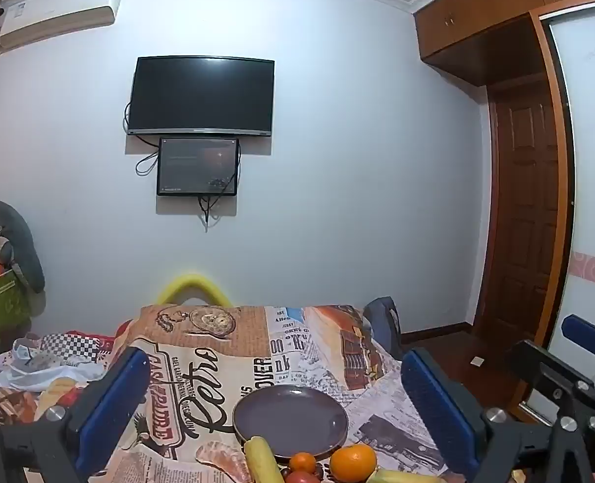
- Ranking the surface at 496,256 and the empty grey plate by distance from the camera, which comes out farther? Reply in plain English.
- That's the surface at 496,256.
